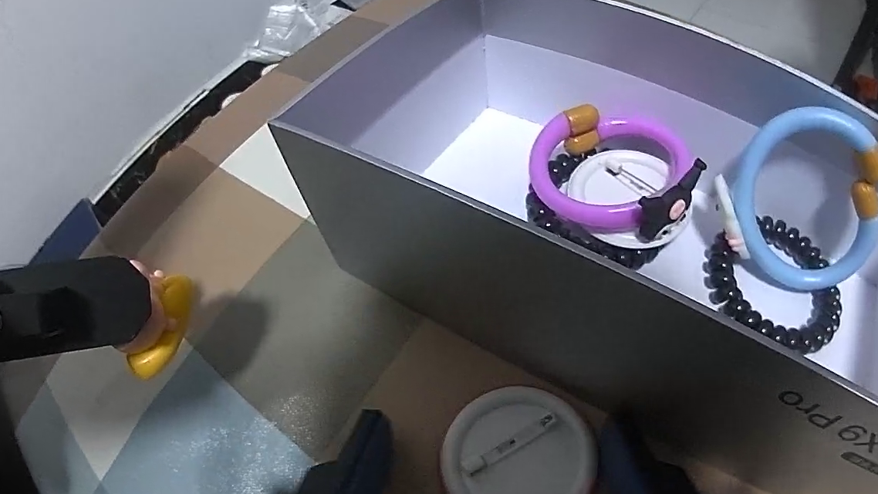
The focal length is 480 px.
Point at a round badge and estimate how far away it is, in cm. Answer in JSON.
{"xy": [524, 459], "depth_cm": 11.9}
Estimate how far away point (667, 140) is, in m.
0.144
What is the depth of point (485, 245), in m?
0.089
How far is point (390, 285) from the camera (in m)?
0.136
